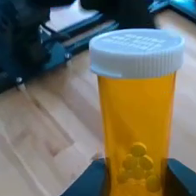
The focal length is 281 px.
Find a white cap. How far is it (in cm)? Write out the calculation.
Position in the image: (137, 55)
Edges: (90, 53), (182, 53)
Size in the image = 182 - 90 = 92 px
Actual size ≈ 2.7 cm
Distance = focal length · actual size / size in the image = 281 · 2.7 / 92 = 8.2 cm
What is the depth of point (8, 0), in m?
0.44
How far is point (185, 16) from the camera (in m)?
0.68
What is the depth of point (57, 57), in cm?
55.6
